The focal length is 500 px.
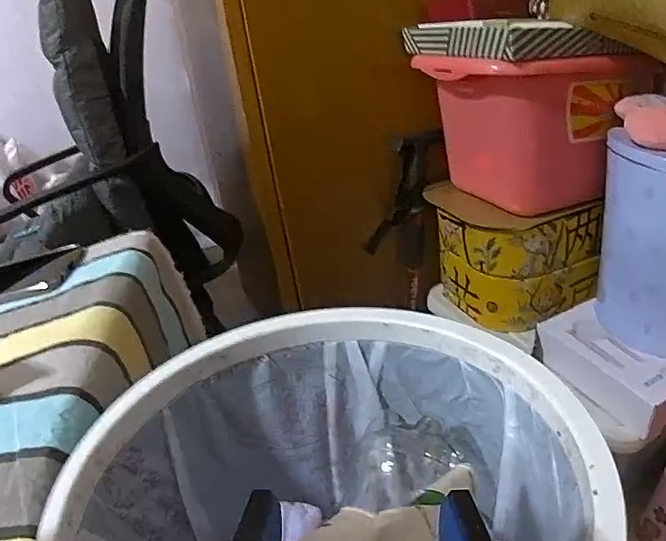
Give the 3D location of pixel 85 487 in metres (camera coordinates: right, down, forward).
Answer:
(-0.116, 0.094, 0.194)

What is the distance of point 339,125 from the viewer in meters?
0.670

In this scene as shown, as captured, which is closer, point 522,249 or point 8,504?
point 8,504

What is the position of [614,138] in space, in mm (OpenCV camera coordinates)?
(311, -166, 491)

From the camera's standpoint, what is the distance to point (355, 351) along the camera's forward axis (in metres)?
0.273

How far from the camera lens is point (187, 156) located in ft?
4.175

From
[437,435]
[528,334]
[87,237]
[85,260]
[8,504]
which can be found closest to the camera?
[8,504]

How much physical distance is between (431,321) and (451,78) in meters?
0.403

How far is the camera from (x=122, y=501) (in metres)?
0.213

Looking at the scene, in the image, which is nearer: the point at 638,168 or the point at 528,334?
the point at 638,168

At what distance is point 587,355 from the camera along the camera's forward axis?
537 millimetres

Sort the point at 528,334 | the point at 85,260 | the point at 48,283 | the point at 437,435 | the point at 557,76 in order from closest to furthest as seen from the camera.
the point at 437,435 → the point at 48,283 → the point at 85,260 → the point at 557,76 → the point at 528,334

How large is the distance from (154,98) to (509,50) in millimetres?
988

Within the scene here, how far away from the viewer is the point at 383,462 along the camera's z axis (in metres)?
0.283

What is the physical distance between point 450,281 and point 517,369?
53.7 centimetres

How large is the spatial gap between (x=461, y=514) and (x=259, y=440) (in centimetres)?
20.2

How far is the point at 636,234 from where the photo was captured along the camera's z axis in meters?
0.489

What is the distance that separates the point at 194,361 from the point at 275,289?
1.703 feet

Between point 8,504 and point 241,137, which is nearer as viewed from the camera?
point 8,504

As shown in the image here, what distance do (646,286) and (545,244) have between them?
0.150 meters

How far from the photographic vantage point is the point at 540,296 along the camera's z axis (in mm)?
643

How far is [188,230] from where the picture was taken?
69.6cm

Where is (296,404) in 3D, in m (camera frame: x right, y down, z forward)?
(-0.022, 0.077, 0.281)
